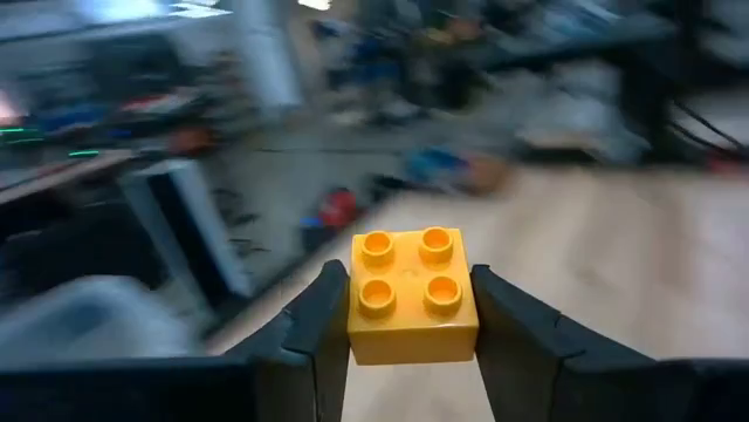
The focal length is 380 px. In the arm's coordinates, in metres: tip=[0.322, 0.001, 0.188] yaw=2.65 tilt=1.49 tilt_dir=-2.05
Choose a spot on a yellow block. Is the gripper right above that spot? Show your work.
Yellow block: at (412, 297)
Where the gripper would land: (412, 280)
Gap right in the picture ≈ -0.001 m
Gap up in the picture ≈ -0.014 m
Picture right, in the arm's axes = (cos(yaw), sin(yaw)) = (cos(2.65), sin(2.65)) = (-0.882, 0.472)
Picture up, in the arm's axes = (-sin(yaw), cos(yaw)) = (-0.472, -0.882)
Move = gap right × picture right + gap up × picture up = -0.001 × (-0.882, 0.472) + (-0.014) × (-0.472, -0.882) = (0.007, 0.012) m
Goal = tip + move = (0.322, 0.001) + (0.007, 0.012) = (0.329, 0.013) m
Length of the move = √(0.007² + 0.012²) = 0.014 m
Lined up (within 0.02 m)? 0.014 < 0.02, so yes
